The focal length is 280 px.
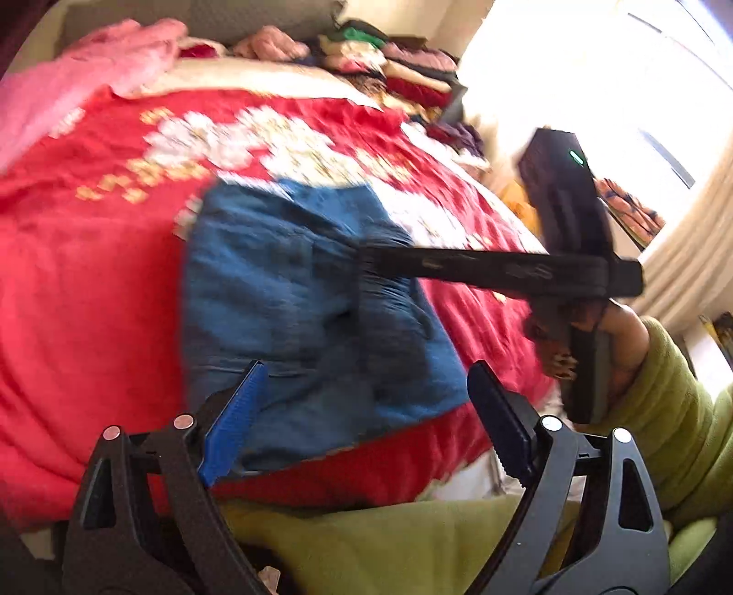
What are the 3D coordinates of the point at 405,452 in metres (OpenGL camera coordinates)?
(0.027, -0.111, -0.172)

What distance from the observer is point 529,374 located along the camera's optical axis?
0.27 m

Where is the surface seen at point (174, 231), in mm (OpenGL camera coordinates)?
(-153, 48, -184)

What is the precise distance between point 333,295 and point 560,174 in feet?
0.51

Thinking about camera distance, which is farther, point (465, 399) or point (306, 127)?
point (306, 127)

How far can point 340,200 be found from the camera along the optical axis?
25.2 centimetres

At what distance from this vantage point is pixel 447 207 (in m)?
0.38

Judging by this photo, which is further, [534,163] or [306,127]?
[306,127]

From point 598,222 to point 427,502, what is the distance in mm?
203

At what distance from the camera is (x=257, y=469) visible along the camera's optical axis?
0.11 metres

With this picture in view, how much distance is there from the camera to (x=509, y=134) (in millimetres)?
1436

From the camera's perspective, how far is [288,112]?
0.43 metres

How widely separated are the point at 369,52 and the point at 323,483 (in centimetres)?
196.8

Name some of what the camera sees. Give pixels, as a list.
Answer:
- green sleeve [664, 412]
- red flowered bedspread [92, 275]

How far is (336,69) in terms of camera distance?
4.360 ft

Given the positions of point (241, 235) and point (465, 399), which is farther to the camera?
point (465, 399)

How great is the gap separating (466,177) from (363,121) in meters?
0.28

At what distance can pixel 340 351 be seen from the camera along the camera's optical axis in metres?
0.16
